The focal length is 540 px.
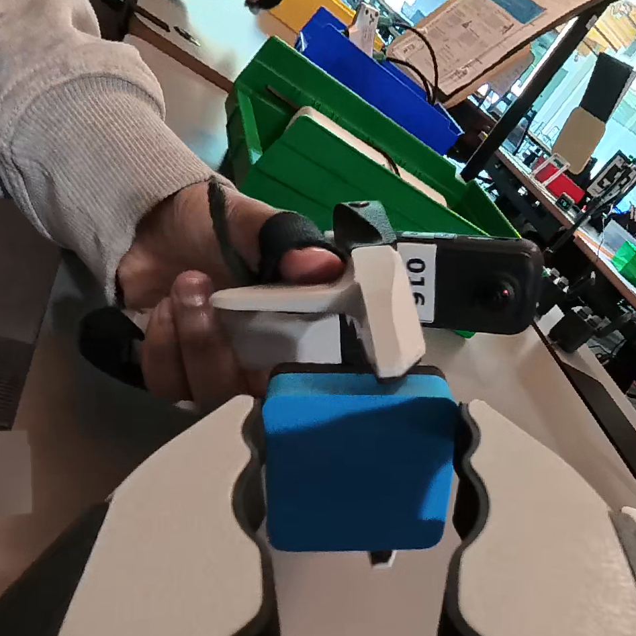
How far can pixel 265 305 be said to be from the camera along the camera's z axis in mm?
161

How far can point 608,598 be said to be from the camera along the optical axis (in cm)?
6.7

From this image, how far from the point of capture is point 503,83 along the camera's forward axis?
3884 mm

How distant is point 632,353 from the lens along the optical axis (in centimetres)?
206.7

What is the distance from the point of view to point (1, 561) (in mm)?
172

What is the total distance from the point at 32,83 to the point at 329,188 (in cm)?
23.3

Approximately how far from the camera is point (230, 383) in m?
0.21

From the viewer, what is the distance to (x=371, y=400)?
5.07 inches

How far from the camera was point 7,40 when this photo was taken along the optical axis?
260mm

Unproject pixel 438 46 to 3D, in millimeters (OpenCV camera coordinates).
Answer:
(283, -587, 1360)

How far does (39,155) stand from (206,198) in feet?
0.23

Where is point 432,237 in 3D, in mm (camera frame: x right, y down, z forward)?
(55, -35, 265)

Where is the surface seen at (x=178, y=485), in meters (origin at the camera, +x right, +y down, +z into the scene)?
(-0.025, 0.031, 0.096)

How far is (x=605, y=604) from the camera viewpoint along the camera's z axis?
66 millimetres
